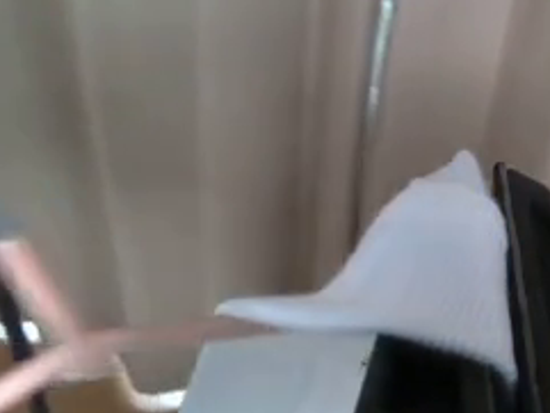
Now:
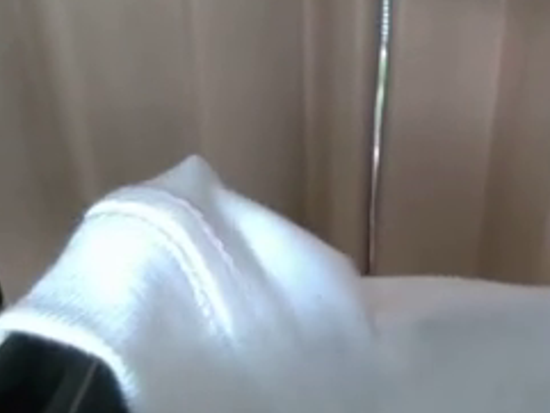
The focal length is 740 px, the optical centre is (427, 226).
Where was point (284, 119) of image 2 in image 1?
[285, 49]
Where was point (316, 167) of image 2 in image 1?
[315, 101]
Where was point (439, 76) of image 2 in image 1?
[448, 13]
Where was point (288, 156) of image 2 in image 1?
[288, 87]
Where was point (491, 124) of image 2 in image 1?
[498, 66]
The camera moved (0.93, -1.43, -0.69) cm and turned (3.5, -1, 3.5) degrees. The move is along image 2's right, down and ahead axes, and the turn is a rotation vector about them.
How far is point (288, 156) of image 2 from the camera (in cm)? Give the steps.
Match in image 1: (288, 87)
Lens distortion: small
With the camera's turn undone = (288, 87) rotated by (-3.5, 1, -3.5) degrees = (296, 142)
Parallax in y = 142 - 156 = -14 px
Pixels from centre = 142 - 226 = -84 px
Depth = (focal length × move down - pixels from centre × move ahead) / parallax = (740 × (-1.43) - (-84) × (-0.69)) / (-14) = (-1058.2 - 57.96) / (-14) = -1116.16 / (-14) = 79.7 cm
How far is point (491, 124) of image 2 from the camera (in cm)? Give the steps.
Match in image 1: (498, 66)
Lens distortion: small
With the camera's turn undone = (498, 66) rotated by (-3.5, 1, -3.5) degrees = (502, 108)
Parallax in y = 108 - 124 = -16 px
Pixels from centre = 108 - 226 = -118 px
Depth = (focal length × move down - pixels from centre × move ahead) / parallax = (740 × (-1.43) - (-118) × (-0.69)) / (-16) = (-1058.2 - 81.42) / (-16) = -1139.62 / (-16) = 71.2 cm
